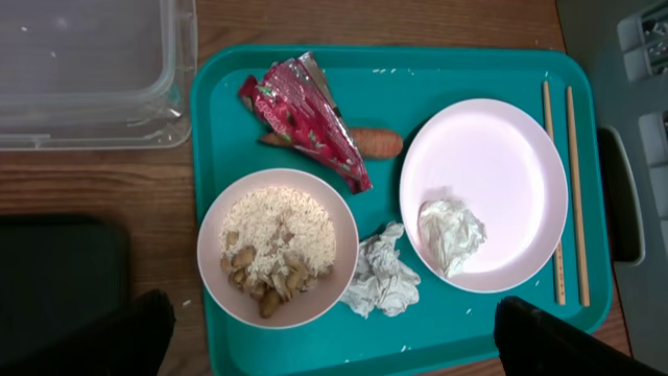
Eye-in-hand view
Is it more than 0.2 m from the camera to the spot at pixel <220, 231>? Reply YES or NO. YES.
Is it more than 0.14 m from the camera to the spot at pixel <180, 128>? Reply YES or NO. YES.
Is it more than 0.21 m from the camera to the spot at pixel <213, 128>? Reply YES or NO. YES.
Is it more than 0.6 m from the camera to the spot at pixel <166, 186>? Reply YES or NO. NO.
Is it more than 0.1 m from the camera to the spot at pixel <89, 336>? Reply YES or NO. NO.
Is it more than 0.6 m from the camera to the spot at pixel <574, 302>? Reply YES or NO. NO.
